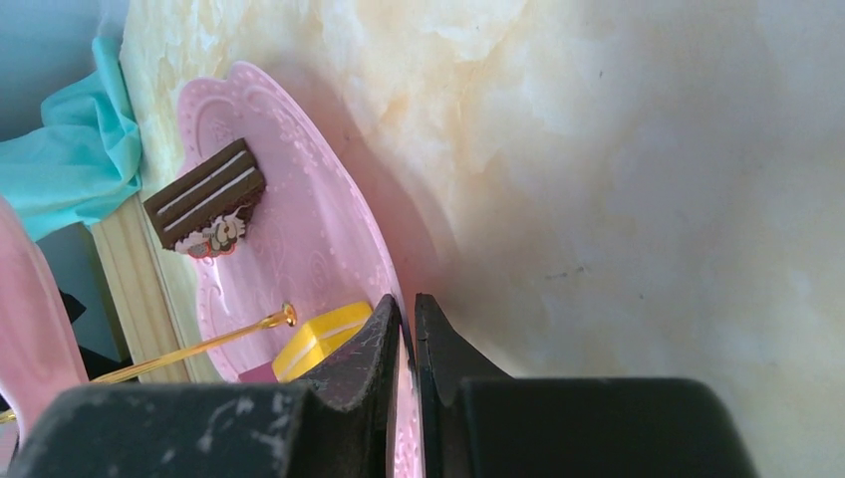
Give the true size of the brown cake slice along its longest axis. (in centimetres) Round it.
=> 7 cm
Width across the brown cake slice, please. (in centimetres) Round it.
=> 5 cm
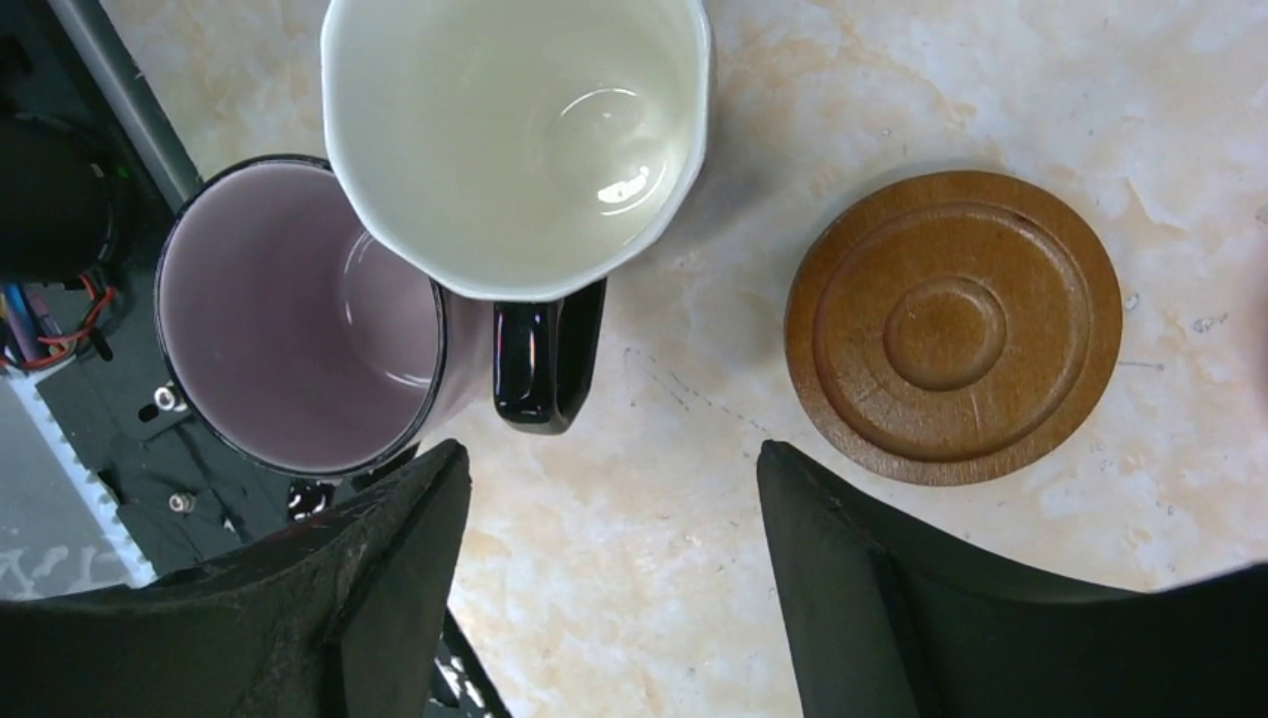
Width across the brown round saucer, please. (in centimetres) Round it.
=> 11 cm
